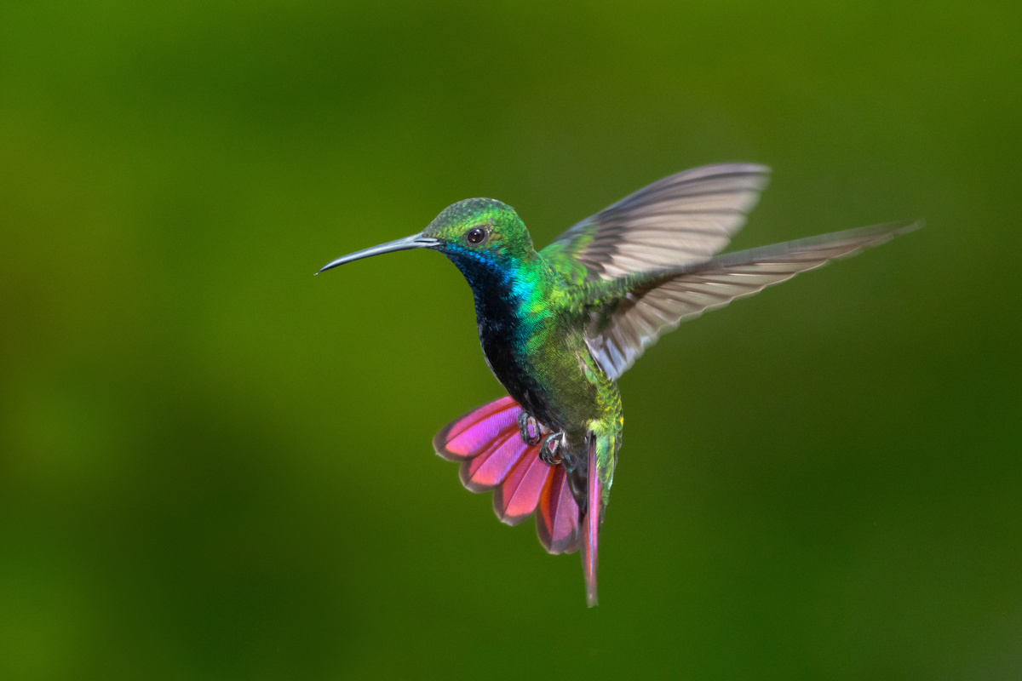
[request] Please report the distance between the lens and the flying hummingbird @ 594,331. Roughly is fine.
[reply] I'd estimate 28 centimetres.
